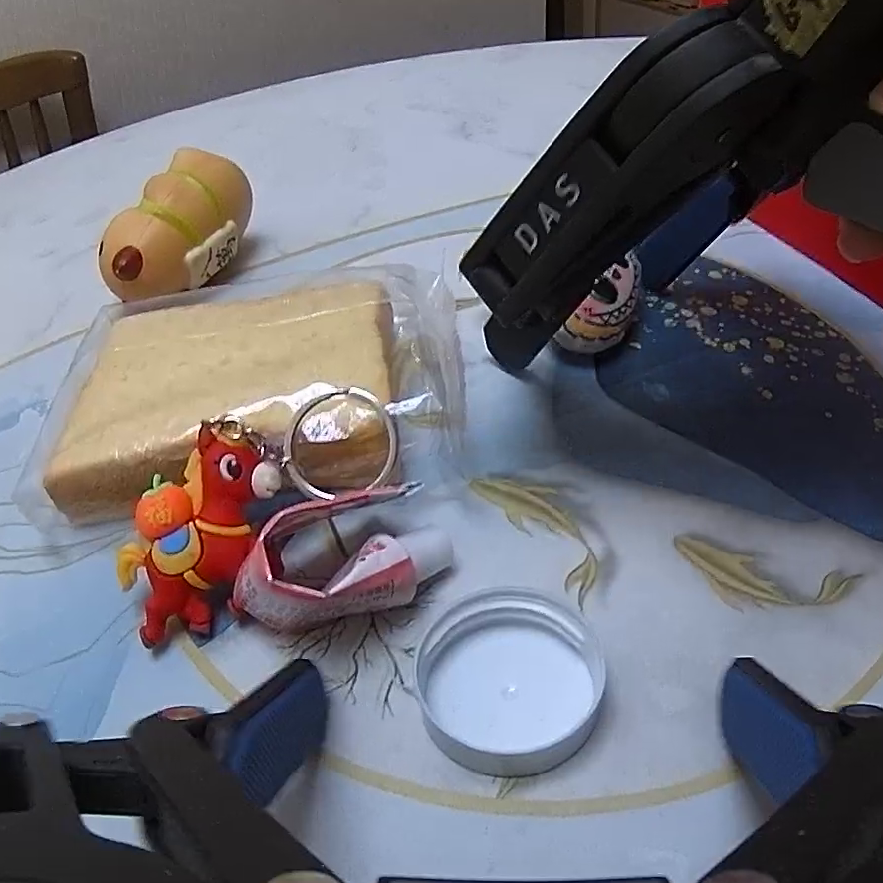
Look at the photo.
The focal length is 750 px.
* **required jaw opening for the shallow round silver metal lid (centimeters):** 4.2
* **depth at the white bottle cap located at column 428, row 546 (centimeters):** 18.0
